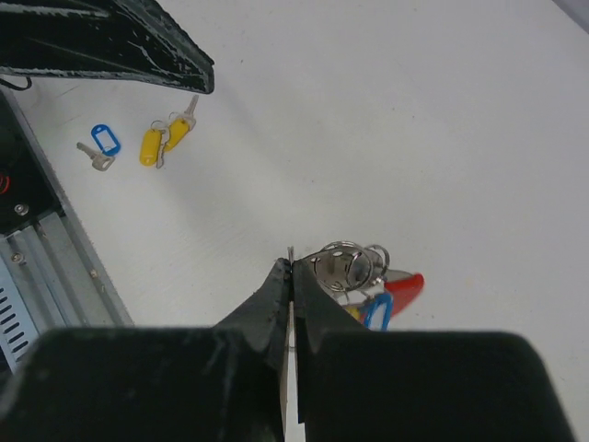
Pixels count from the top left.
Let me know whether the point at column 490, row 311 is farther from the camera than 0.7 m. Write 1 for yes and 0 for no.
0
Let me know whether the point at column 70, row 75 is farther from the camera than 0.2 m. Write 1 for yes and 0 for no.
0
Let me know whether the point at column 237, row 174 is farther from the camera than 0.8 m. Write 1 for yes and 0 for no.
0
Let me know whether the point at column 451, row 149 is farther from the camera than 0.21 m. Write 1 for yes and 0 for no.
1
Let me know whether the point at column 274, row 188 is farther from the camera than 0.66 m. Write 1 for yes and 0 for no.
0
